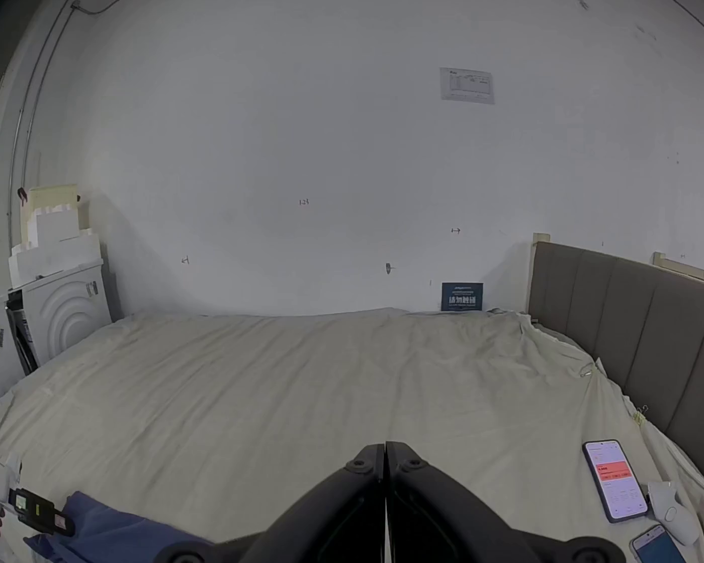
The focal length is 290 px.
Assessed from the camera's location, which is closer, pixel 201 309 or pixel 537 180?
pixel 537 180

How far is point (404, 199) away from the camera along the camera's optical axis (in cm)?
109.4

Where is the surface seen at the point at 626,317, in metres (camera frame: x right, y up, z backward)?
(0.593, -0.055, -0.422)

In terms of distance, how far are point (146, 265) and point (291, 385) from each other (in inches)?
49.29

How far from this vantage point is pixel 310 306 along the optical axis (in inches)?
48.27

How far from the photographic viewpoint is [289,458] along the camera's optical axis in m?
0.400

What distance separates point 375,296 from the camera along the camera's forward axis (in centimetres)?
118.2

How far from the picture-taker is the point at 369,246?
3.762 feet

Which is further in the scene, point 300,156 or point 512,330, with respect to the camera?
point 300,156

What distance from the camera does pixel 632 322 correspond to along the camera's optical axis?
40.0cm

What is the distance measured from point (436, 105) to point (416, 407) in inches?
43.48

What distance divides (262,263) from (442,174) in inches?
32.78

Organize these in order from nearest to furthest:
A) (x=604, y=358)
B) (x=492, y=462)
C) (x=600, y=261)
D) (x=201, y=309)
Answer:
1. (x=492, y=462)
2. (x=604, y=358)
3. (x=600, y=261)
4. (x=201, y=309)

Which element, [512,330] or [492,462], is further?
[512,330]

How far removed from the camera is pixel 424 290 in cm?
114.9

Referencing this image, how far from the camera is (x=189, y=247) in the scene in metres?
1.261

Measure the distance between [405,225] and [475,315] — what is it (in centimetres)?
44.8

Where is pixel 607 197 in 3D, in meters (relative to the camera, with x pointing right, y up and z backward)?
(1.147, 0.448, -0.929)

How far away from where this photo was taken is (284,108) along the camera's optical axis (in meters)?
1.079

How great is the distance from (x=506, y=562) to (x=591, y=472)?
467mm

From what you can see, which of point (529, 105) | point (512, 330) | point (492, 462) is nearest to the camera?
point (492, 462)

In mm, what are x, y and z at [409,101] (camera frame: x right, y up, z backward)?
(205, 737, -1009)

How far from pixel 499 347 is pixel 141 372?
41.51 inches
